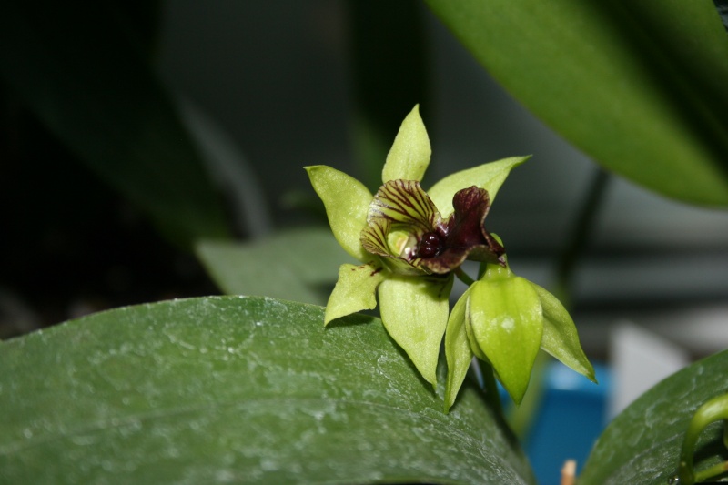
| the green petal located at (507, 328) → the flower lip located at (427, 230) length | 0.020 metres |
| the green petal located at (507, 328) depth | 0.119 metres |
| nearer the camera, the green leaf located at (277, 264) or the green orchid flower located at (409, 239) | the green orchid flower |
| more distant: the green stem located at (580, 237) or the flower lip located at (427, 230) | the green stem |
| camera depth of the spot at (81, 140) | 0.179 metres |
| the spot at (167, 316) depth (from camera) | 0.118 metres |
